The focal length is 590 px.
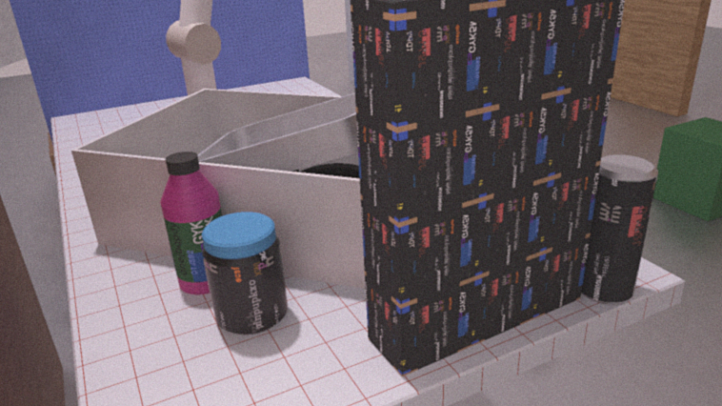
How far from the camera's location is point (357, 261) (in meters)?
0.582

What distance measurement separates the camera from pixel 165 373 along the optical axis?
19.51 inches

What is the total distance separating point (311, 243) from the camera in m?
0.592

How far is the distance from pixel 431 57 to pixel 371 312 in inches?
8.92

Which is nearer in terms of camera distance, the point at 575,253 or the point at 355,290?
the point at 575,253

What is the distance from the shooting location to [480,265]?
18.58 inches

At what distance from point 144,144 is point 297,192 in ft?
0.959

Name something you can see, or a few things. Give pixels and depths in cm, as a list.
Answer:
- can [618, 228]: 51.1 cm
- tray [291, 145]: 61.4 cm
- bottle [189, 218]: 56.1 cm
- box [478, 152]: 42.6 cm

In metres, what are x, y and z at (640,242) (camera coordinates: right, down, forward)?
(0.251, 0.036, 0.521)

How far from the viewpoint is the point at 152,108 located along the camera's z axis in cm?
122.5

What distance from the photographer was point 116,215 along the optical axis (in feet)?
2.209

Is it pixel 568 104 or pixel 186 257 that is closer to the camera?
pixel 568 104

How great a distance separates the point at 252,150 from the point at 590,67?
1.122 feet

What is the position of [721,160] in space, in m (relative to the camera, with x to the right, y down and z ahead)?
(1.129, -0.133, 1.823)

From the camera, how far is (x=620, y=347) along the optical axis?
139.0 centimetres

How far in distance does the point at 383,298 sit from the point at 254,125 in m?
0.383

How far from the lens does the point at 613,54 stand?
457 millimetres

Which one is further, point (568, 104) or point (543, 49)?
point (568, 104)
